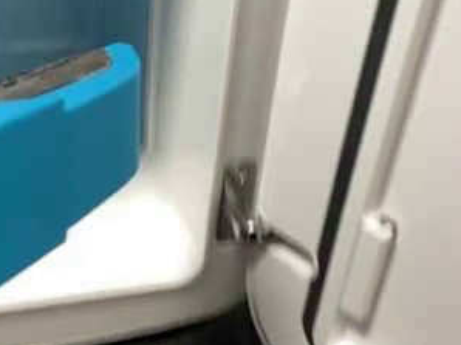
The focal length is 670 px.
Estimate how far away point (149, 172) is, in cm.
29.8
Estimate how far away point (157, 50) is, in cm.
28.3
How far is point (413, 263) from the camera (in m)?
0.182
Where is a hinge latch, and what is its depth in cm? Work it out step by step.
Location: (239, 222)
Opposite edges: (242, 160), (242, 243)
Apparent size = 243 - 160 = 83 px
Physical size ~ 2.8 cm
Distance from the camera = focal length * physical size / apparent size = 670 * 2.8 / 83 = 22.6 cm
